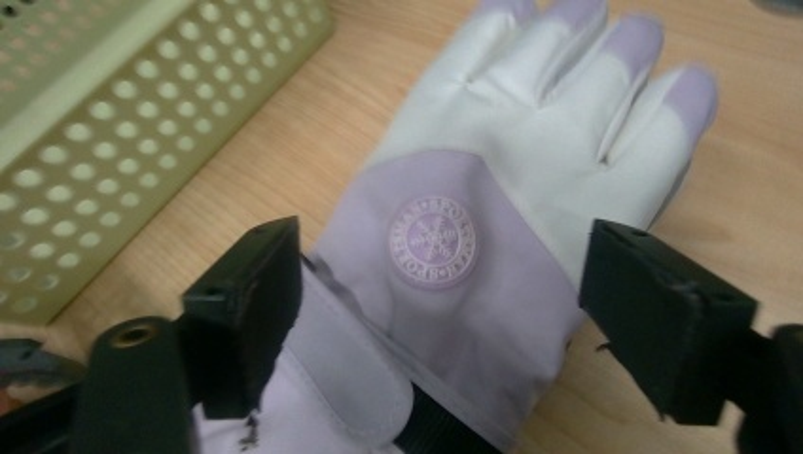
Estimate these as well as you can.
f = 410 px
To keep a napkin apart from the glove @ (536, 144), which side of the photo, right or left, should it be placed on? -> Left
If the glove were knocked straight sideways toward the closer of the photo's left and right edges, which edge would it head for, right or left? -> Right
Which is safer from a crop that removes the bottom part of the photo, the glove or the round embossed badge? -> The glove
